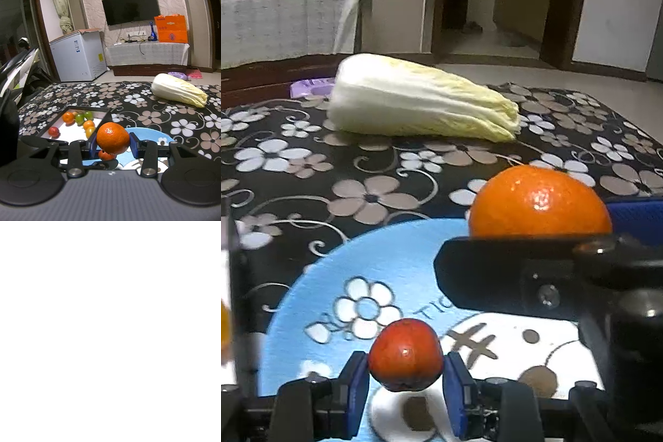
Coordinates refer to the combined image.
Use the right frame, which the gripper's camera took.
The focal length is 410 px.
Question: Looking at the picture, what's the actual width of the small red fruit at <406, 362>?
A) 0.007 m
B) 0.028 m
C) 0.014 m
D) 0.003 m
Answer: B) 0.028 m

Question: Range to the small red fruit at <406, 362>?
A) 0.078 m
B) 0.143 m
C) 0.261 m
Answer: B) 0.143 m

